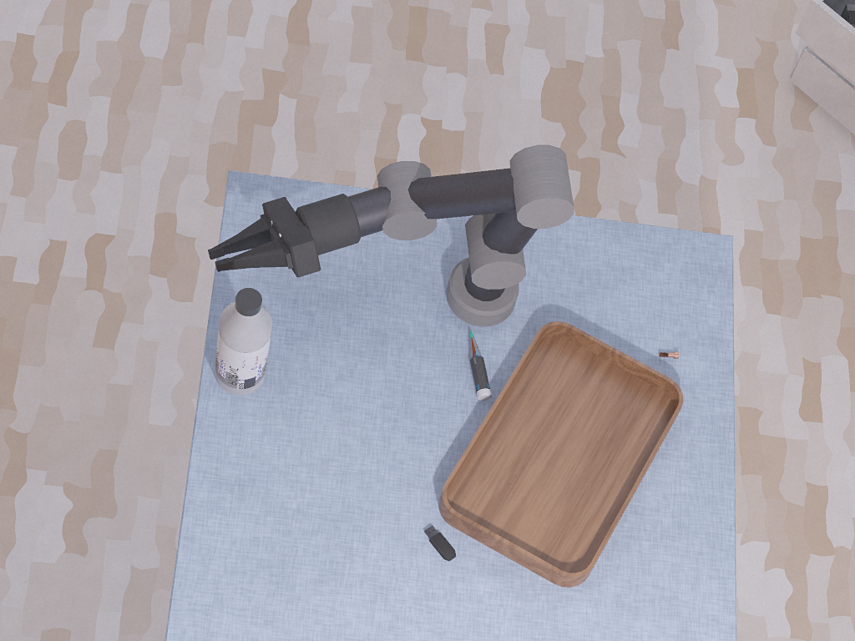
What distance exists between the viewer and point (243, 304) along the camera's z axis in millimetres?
2386

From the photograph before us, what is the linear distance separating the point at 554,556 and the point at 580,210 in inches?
51.45

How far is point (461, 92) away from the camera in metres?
3.782

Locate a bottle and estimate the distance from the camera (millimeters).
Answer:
[243,344], 2420 millimeters

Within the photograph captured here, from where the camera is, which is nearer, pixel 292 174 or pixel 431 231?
pixel 431 231

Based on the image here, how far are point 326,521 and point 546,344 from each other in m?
0.367

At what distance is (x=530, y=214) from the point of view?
240.9 centimetres

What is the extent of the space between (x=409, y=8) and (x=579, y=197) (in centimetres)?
48.5

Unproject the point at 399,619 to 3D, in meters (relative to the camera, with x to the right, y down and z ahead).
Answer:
(-0.032, 0.340, 2.414)

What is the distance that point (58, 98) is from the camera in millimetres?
3658

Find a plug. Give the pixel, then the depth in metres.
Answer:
[440, 543], 2.458 metres

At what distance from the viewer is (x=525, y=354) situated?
2.572 metres

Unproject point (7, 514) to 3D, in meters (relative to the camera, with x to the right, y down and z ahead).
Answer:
(-0.646, 0.299, 3.268)

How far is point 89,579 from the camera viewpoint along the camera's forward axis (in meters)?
3.234

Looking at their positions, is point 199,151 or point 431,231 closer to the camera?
point 431,231

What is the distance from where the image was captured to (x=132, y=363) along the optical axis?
11.239ft

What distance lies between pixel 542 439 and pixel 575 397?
0.073 meters

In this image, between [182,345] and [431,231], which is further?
[182,345]

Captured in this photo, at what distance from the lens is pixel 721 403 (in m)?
2.611
